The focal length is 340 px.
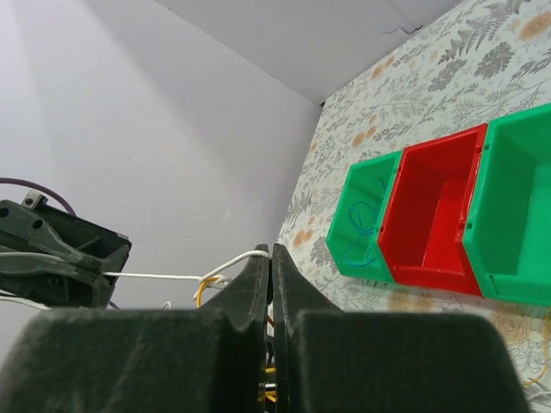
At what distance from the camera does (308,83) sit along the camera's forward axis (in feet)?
3.318

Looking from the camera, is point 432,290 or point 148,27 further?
point 148,27

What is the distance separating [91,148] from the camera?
0.789 m

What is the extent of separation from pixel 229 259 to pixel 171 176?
0.858 ft

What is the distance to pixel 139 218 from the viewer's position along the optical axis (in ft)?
2.678

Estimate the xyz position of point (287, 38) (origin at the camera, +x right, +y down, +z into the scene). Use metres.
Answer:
(0.032, -0.454, 0.888)

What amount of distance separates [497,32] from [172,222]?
75.3 cm

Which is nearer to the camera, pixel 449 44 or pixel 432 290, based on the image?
pixel 432 290

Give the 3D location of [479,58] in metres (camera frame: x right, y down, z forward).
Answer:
(0.323, -0.242, 0.532)

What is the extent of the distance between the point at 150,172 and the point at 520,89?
754mm

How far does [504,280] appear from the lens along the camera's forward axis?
0.309 metres

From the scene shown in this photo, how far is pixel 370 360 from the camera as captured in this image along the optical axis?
31mm

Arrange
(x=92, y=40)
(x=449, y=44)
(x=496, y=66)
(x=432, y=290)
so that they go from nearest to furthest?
(x=432, y=290) < (x=496, y=66) < (x=449, y=44) < (x=92, y=40)

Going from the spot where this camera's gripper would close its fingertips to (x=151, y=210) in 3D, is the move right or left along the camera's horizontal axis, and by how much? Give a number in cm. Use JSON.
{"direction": "left", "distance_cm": 30.3}

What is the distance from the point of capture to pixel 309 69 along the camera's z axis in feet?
3.153

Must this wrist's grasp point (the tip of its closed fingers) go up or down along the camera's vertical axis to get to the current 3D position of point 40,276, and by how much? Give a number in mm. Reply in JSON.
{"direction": "down", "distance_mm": 31}

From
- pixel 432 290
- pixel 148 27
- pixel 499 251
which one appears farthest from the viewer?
pixel 148 27

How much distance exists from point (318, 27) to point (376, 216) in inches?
20.71

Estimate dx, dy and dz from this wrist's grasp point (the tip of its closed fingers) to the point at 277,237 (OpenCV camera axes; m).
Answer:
(0.007, 0.060, 0.822)

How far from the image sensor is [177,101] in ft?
2.942

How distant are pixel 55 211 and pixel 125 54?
0.724 m

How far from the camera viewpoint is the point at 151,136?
2.806 ft

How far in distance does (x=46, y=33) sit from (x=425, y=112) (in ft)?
2.802

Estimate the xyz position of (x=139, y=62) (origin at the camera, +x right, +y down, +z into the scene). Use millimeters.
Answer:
(-351, -382, 866)

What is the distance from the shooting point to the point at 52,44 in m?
0.782

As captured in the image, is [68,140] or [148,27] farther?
[148,27]

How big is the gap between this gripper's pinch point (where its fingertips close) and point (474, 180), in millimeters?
286
